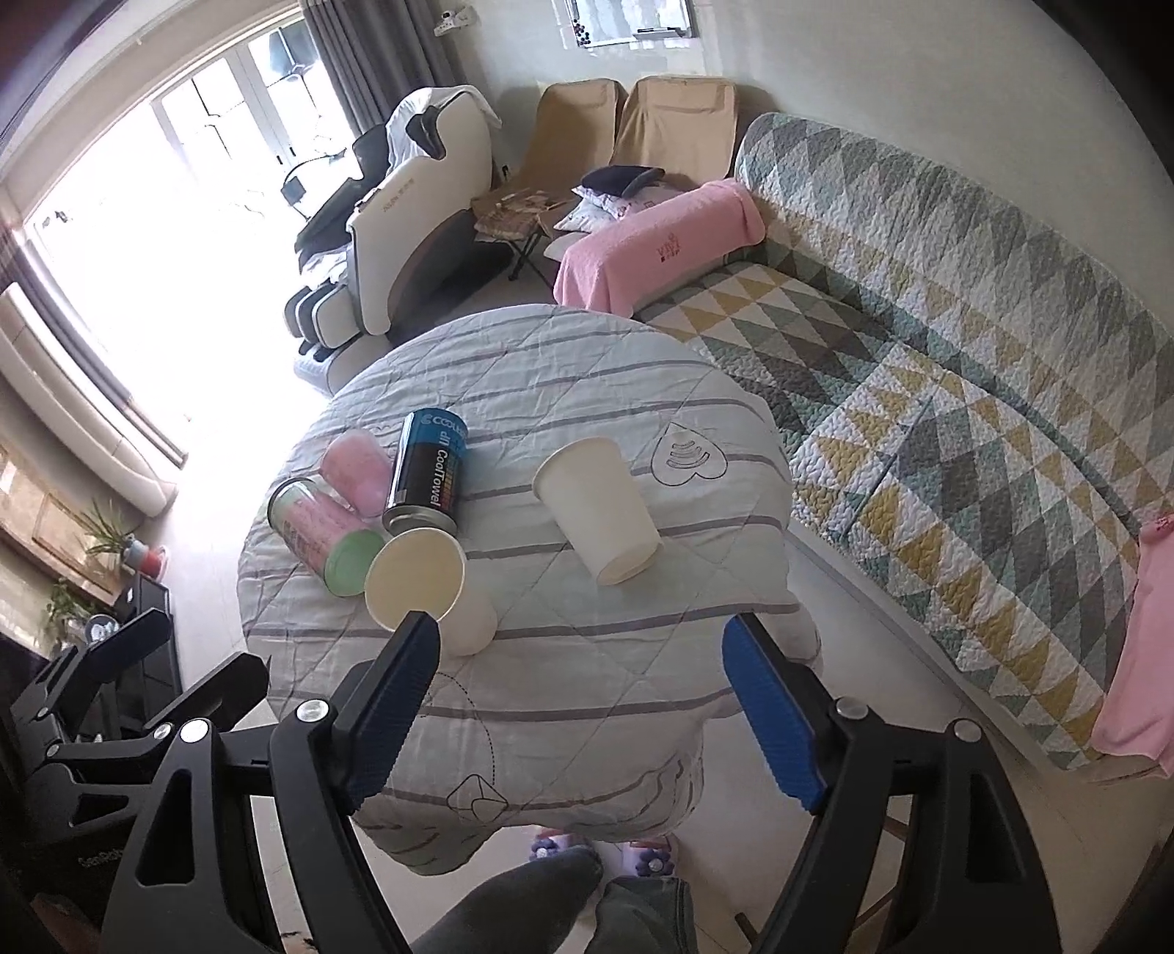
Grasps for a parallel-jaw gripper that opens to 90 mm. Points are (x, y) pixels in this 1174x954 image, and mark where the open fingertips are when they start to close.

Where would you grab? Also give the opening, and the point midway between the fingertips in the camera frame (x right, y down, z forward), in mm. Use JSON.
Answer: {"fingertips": [[549, 538], [650, 489]], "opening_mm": 82, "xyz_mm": [16, 8, 325]}

